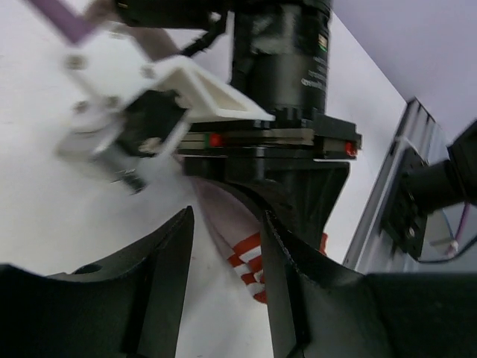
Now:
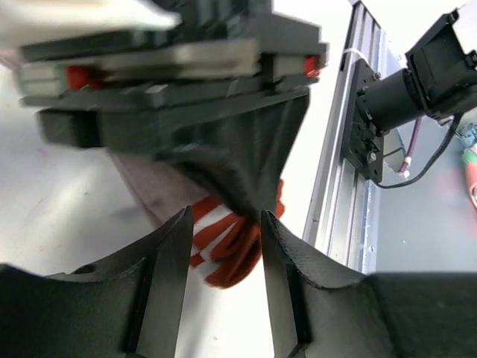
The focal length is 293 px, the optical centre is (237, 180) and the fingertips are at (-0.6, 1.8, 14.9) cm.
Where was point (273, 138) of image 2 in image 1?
[320, 195]
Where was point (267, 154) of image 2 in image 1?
[314, 206]
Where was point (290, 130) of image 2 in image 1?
[332, 192]
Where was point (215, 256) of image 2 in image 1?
[263, 278]
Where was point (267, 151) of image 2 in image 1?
[315, 203]
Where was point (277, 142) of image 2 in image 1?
[322, 198]
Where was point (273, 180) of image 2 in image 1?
[317, 230]
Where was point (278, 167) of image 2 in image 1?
[322, 221]
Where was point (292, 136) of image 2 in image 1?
[333, 197]
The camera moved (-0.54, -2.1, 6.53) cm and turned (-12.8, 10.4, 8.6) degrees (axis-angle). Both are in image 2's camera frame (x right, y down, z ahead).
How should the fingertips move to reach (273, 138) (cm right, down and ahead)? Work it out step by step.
Match in image 1: (320, 195)
Lens distortion: small
Without the rotation = (320, 195) rotated by (12.8, -10.4, -8.6) degrees = (262, 121)
Shift in y = 121 - 138 = -17 px
Pixels from centre = 121 - 180 = -59 px
Depth = (focal length * move down - pixels from centre * move ahead) / shift = (293 * (-2.1) - (-59) * 6.53) / (-17) = (-615.3 - (-385.27)) / (-17) = -230.03 / (-17) = 13.5 cm
Right of the camera = (x - centre x) * depth / focal length = (273 - 237) * 13.5 / 293 = 1.7 cm
Down from the camera = (y - centre y) * depth / focal length = (138 - 180) * 13.5 / 293 = -1.9 cm
Offset = (right, down, depth) - fingertips = (1.7, -1.9, 13.5) - (-0.6, 1.8, 14.9) = (2.3, -3.7, -1.4) cm
If I closed now, would that point be between the fingertips? no
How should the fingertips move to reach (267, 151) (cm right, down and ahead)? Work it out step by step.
Match in image 1: (315, 203)
Lens distortion: small
Without the rotation = (315, 203) rotated by (12.8, -10.4, -8.6) degrees = (258, 130)
Shift in y = 130 - 151 = -21 px
Pixels from centre = 130 - 180 = -50 px
Depth = (focal length * move down - pixels from centre * move ahead) / shift = (293 * (-2.1) - (-50) * 6.53) / (-21) = (-615.3 - (-326.5)) / (-21) = -288.8 / (-21) = 13.8 cm
Right of the camera = (x - centre x) * depth / focal length = (267 - 237) * 13.8 / 293 = 1.4 cm
Down from the camera = (y - centre y) * depth / focal length = (151 - 180) * 13.8 / 293 = -1.4 cm
Offset = (right, down, depth) - fingertips = (1.4, -1.4, 13.8) - (-0.6, 1.8, 14.9) = (2.0, -3.2, -1.1) cm
If I closed now, would that point be between the fingertips? no
